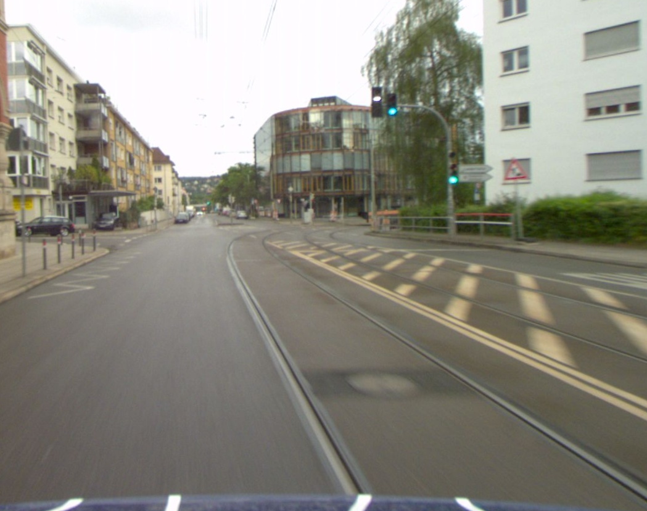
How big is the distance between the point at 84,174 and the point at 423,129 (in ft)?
88.0

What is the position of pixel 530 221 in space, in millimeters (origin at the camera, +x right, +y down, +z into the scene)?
(7378, -1417, 24457)

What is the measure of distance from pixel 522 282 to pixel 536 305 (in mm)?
3210

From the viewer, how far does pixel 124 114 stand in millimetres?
64187

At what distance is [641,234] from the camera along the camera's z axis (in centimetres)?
1916

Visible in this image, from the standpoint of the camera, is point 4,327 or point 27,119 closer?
point 4,327

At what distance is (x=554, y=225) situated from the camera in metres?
22.7

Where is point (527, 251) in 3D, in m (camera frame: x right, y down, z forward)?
(6.20, -0.24, 20.96)

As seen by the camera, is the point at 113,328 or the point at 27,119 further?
the point at 27,119

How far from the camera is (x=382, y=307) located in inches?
383

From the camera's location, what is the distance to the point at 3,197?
1642 centimetres

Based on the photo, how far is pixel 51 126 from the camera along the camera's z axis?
41.1m

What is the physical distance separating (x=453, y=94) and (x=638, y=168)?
34.8ft

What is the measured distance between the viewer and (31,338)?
7221 millimetres

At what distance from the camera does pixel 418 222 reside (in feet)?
115

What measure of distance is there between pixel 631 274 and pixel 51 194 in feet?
124

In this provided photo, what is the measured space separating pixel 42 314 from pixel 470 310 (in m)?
7.05

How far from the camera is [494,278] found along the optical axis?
45.8 ft

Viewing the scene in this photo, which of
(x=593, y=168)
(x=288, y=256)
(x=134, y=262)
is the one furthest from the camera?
(x=593, y=168)

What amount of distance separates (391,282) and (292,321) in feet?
15.8

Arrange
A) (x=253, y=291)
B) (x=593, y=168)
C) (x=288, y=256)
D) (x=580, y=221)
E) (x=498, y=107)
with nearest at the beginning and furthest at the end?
(x=253, y=291), (x=288, y=256), (x=580, y=221), (x=593, y=168), (x=498, y=107)

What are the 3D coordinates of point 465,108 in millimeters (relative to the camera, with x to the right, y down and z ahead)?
(8834, -10098, 41334)

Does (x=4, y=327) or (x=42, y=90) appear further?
(x=42, y=90)
